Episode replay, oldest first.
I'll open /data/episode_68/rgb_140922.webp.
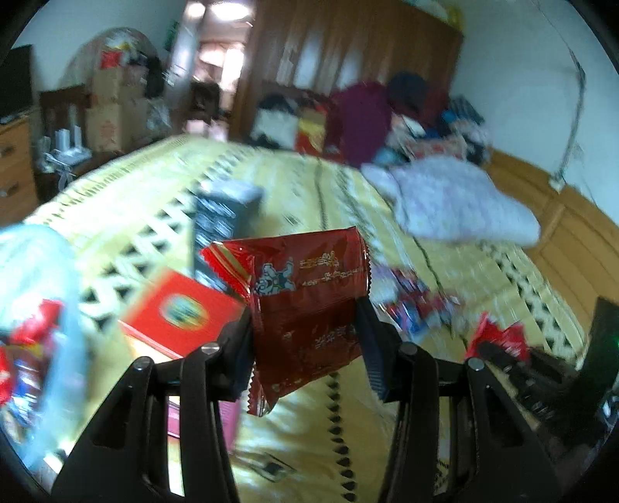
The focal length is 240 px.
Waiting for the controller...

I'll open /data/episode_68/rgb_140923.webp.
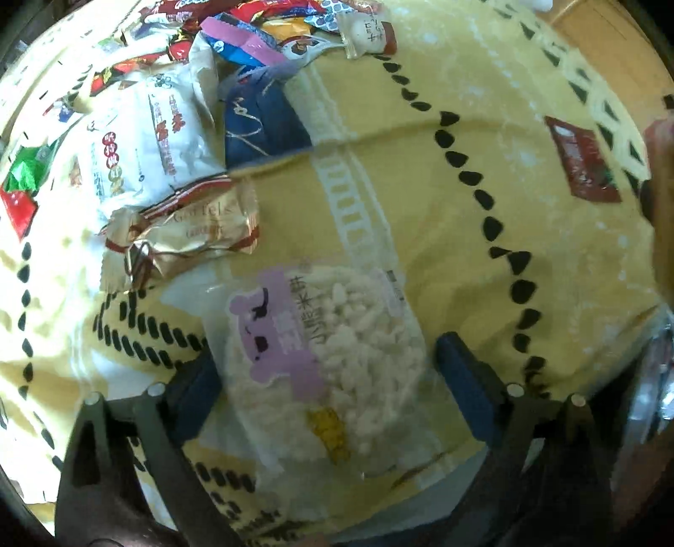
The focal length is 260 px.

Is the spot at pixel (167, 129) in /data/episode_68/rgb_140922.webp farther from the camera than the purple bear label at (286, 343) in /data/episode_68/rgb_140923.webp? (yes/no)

Yes

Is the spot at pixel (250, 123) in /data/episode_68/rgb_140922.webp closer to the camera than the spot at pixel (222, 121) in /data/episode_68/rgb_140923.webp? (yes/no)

No

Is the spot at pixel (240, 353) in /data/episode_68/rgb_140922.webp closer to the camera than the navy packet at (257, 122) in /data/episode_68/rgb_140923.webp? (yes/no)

Yes

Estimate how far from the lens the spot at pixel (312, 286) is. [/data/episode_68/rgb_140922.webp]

106 millimeters

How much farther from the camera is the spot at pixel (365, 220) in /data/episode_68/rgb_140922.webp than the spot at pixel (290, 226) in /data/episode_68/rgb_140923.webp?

660 millimeters

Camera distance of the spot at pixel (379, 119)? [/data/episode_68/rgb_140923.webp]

133 millimeters

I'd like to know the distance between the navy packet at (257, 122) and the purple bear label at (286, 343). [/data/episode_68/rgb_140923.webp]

111 millimeters

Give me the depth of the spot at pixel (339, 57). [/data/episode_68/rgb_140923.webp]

147 millimeters

